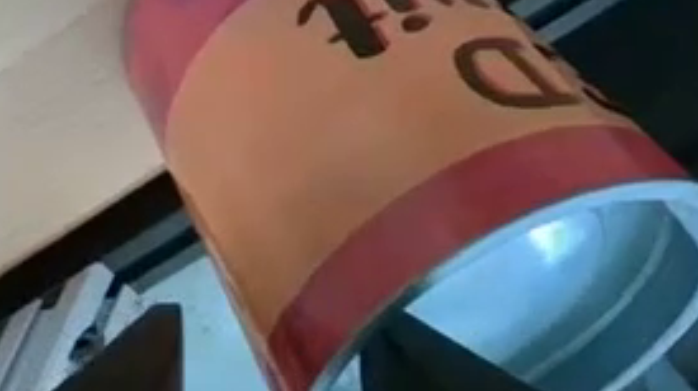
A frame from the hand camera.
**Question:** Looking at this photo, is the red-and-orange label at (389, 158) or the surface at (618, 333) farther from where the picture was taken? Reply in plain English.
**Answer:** Depth comparison of the red-and-orange label at (389, 158) and the surface at (618, 333): the farther is the surface at (618, 333).

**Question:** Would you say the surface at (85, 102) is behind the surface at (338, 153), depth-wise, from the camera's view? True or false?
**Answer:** true

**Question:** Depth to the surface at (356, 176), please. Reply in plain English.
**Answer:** The surface at (356, 176) has a depth from the camera of 9.9 cm.

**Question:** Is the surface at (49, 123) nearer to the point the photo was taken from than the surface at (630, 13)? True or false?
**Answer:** true

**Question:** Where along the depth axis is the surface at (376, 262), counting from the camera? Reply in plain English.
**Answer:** The surface at (376, 262) has a depth from the camera of 9.4 cm.

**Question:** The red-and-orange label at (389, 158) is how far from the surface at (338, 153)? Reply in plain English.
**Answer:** The real-world distance between the surface at (338, 153) and the red-and-orange label at (389, 158) is approximately 0.6 cm.

